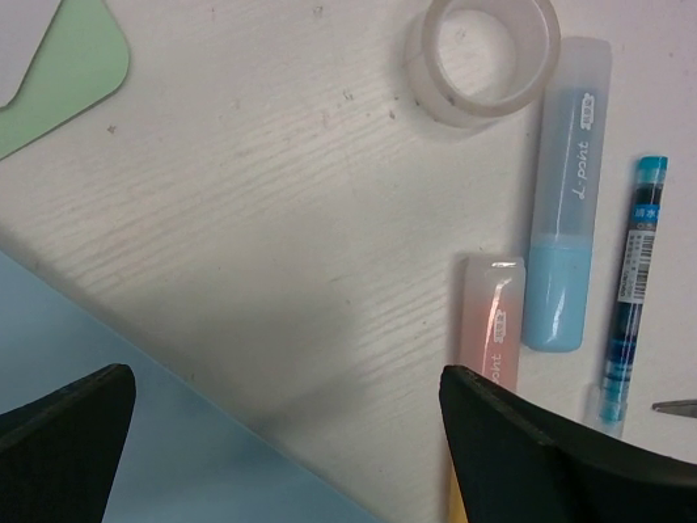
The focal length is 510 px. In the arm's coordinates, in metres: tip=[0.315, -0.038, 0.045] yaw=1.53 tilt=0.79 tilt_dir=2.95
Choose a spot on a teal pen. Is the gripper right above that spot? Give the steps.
Teal pen: pixel (630, 275)
Spot straight below the gripper: (272, 350)
Error right in the image ~ 0.148 m
Error up in the image ~ 0.026 m
Image right, in the arm's axes = (cos(yaw), sin(yaw)) = (cos(1.53), sin(1.53)) = (0.041, 0.999)
Image up, in the arm's axes = (-sin(yaw), cos(yaw)) = (-0.999, 0.041)
Move = error right * image right + error up * image up = 0.148 * (0.041, 0.999) + 0.026 * (-0.999, 0.041) = (-0.020, 0.149) m
Goal = tip + move = (0.315, -0.038) + (-0.020, 0.149) = (0.295, 0.111) m
Length of the move = sqrt((-0.020)**2 + 0.149**2) = 0.150 m
Lined up (within 0.02 m)? 0.150 >= 0.02, so no
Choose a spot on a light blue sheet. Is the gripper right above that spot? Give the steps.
Light blue sheet: pixel (184, 492)
Spot straight below the gripper: (272, 350)
Error right in the image ~ -0.035 m
Error up in the image ~ -0.051 m
Image right, in the arm's axes = (cos(yaw), sin(yaw)) = (cos(1.53), sin(1.53)) = (0.041, 0.999)
Image up, in the arm's axes = (-sin(yaw), cos(yaw)) = (-0.999, 0.041)
Move = error right * image right + error up * image up = -0.035 * (0.041, 0.999) + (-0.051) * (-0.999, 0.041) = (0.050, -0.037) m
Goal = tip + move = (0.315, -0.038) + (0.050, -0.037) = (0.365, -0.075) m
Length of the move = sqrt(0.050**2 + (-0.037)**2) = 0.062 m
Lined up (within 0.02 m)? 0.062 >= 0.02, so no
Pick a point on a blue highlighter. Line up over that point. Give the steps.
Blue highlighter: pixel (566, 223)
Spot straight below the gripper: (272, 350)
Error right in the image ~ 0.110 m
Error up in the image ~ 0.047 m
Image right, in the arm's axes = (cos(yaw), sin(yaw)) = (cos(1.53), sin(1.53)) = (0.041, 0.999)
Image up, in the arm's axes = (-sin(yaw), cos(yaw)) = (-0.999, 0.041)
Move = error right * image right + error up * image up = 0.110 * (0.041, 0.999) + 0.047 * (-0.999, 0.041) = (-0.042, 0.112) m
Goal = tip + move = (0.315, -0.038) + (-0.042, 0.112) = (0.273, 0.074) m
Length of the move = sqrt((-0.042)**2 + 0.112**2) = 0.120 m
Lined up before moving (within 0.02 m)? 0.120 >= 0.02, so no
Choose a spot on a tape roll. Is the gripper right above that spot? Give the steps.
Tape roll: pixel (482, 59)
Spot straight below the gripper: (272, 350)
Error right in the image ~ 0.082 m
Error up in the image ~ 0.109 m
Image right, in the arm's axes = (cos(yaw), sin(yaw)) = (cos(1.53), sin(1.53)) = (0.041, 0.999)
Image up, in the arm's axes = (-sin(yaw), cos(yaw)) = (-0.999, 0.041)
Move = error right * image right + error up * image up = 0.082 * (0.041, 0.999) + 0.109 * (-0.999, 0.041) = (-0.106, 0.086) m
Goal = tip + move = (0.315, -0.038) + (-0.106, 0.086) = (0.209, 0.048) m
Length of the move = sqrt((-0.106)**2 + 0.086**2) = 0.136 m
Lined up (within 0.02 m)? 0.136 >= 0.02, so no
